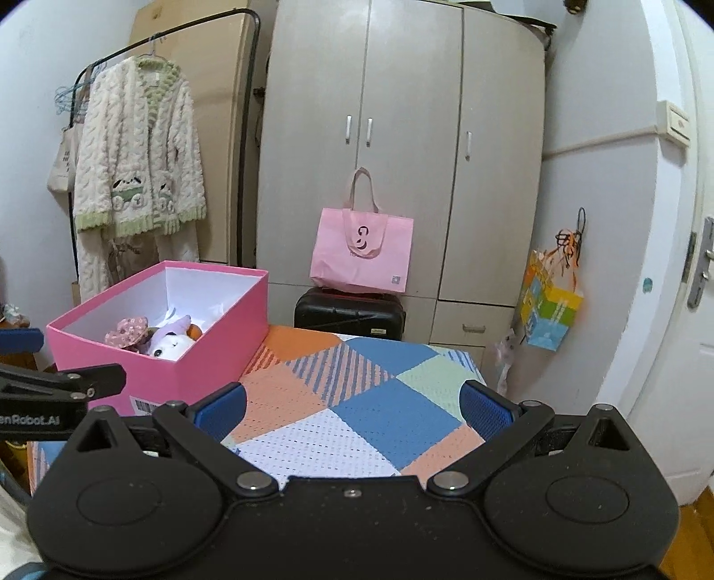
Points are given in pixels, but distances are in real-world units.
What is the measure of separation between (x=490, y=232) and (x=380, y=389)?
3.084 feet

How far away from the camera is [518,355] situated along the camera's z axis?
1.18m

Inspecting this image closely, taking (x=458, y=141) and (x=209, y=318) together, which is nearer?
(x=209, y=318)

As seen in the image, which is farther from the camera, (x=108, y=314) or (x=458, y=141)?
(x=458, y=141)

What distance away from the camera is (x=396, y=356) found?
533 mm

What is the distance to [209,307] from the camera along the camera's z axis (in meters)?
0.54

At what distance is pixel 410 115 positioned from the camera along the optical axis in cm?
101.2

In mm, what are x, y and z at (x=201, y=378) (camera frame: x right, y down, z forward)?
(-153, 70, 312)

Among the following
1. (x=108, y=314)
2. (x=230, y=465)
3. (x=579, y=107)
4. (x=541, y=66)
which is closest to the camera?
(x=230, y=465)

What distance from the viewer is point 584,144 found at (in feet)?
2.52

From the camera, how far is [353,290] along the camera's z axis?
1112mm

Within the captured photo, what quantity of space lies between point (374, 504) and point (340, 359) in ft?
1.50

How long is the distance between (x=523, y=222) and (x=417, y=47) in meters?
0.77

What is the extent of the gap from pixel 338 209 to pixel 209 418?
3.534ft

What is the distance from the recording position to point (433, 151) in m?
1.06

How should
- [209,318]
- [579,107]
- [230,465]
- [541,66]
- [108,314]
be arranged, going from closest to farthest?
[230,465], [108,314], [209,318], [579,107], [541,66]

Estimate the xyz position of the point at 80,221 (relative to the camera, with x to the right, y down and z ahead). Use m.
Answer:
(-0.811, -0.262, 0.728)

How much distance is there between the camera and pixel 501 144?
1.02 metres

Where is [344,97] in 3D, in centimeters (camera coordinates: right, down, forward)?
(-2.5, -74.3, 100.0)

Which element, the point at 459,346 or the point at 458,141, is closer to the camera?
the point at 458,141

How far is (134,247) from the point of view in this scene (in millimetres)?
1287

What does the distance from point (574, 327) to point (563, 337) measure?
63 millimetres

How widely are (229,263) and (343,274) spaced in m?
0.58
